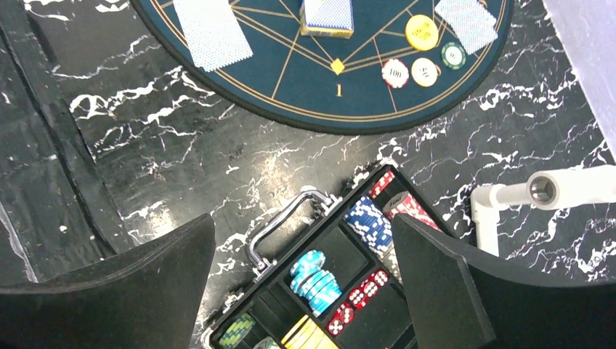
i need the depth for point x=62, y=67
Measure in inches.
about 13.6 in
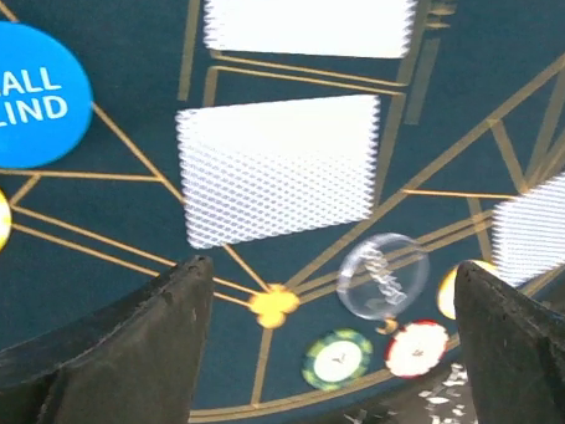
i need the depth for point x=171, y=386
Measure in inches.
about 4.7 in
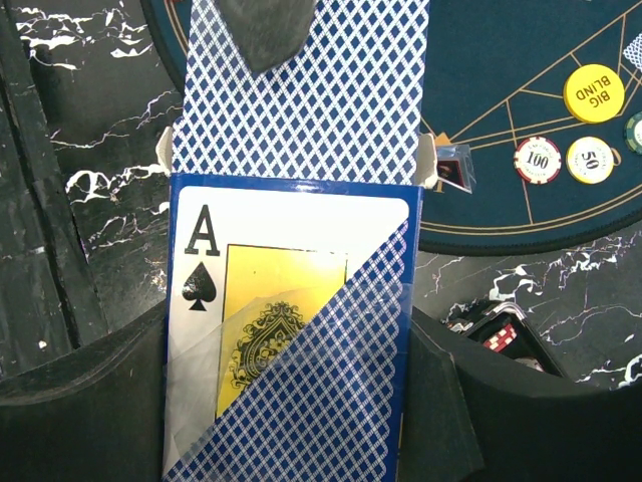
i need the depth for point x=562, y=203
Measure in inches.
about 15.0 in
